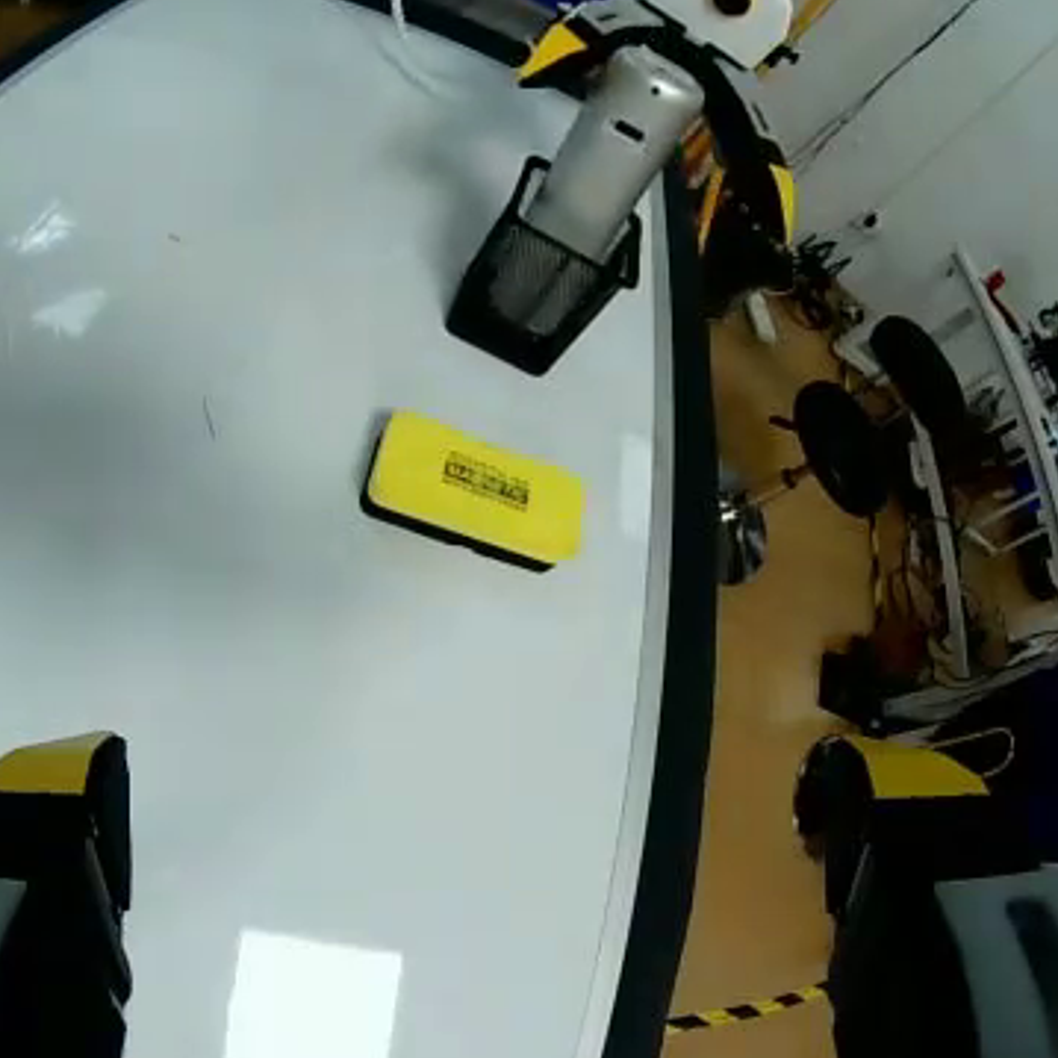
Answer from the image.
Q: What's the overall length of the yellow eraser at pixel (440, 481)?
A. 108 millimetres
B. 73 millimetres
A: A.
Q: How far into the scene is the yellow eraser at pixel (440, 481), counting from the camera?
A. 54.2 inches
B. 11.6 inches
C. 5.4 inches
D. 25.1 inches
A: B.
